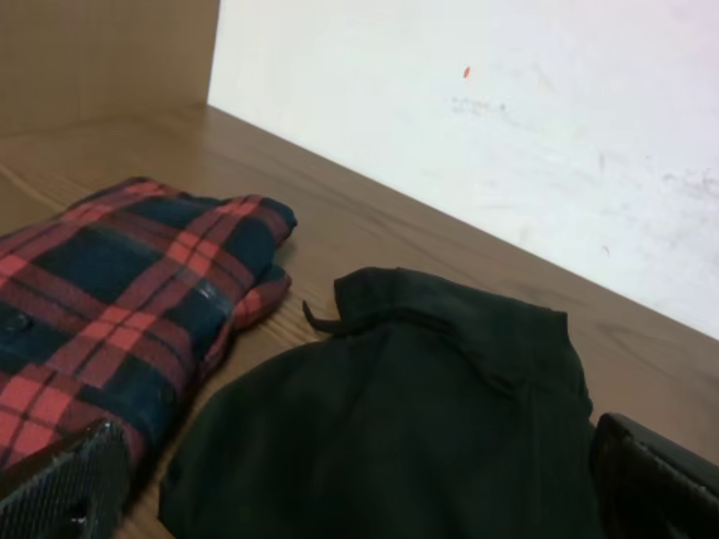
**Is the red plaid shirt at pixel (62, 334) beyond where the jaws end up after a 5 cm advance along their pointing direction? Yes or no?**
yes

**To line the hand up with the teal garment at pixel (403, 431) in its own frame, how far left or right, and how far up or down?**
right 2.9 cm, down 11.2 cm

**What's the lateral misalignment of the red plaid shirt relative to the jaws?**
left 13.9 cm

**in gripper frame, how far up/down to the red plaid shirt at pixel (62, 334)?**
down 6.0 cm

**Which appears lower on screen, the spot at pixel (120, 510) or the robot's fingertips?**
the spot at pixel (120, 510)

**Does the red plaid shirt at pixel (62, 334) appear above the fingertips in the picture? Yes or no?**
yes

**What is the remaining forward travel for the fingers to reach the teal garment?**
11.7 cm

